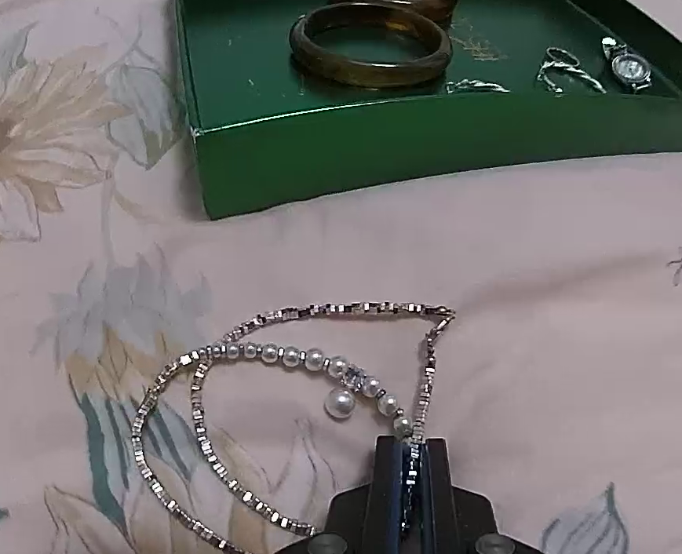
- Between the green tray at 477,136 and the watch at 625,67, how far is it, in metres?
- Around 0.160 metres
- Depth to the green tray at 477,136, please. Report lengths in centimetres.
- Around 15.4 centimetres
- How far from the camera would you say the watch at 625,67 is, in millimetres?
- Around 230 millimetres
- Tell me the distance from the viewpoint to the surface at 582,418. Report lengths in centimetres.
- Around 11.1 centimetres
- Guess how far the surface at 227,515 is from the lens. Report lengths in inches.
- Around 3.6 inches
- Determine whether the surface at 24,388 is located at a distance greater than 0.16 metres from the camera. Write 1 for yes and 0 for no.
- 0
